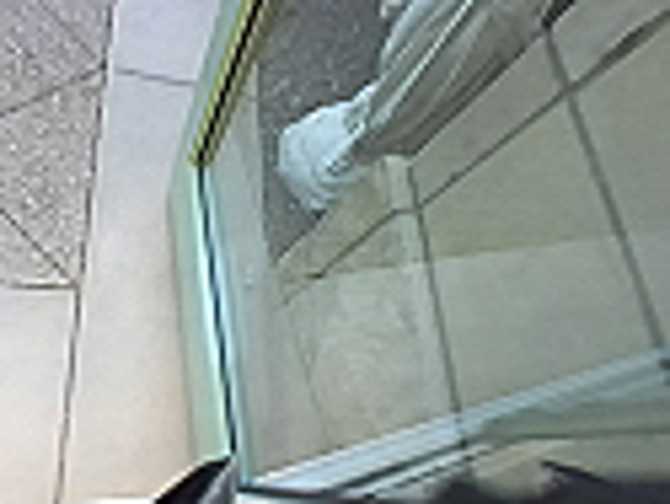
**Question:** Looking at this photo, what's the depth of the spot at pixel (184, 356)?
**Answer:** 102.1cm

**Question:** Looking at this photo, what's the depth of the spot at pixel (174, 329)?
**Answer:** 102.5cm

**Question:** Looking at this photo, what's the depth of the spot at pixel (179, 297)?
**Answer:** 104.1cm

**Question:** Looking at this photo, what's the depth of the spot at pixel (174, 383)?
**Answer:** 99.5cm

**Question:** Could you work out the distance between the spot at pixel (179, 297) and the spot at pixel (174, 329)?
**Answer:** 6.9cm

**Question:** If I drew a straight line from the spot at pixel (174, 383) to the spot at pixel (184, 356), how long would it be?
**Answer:** 5.8cm

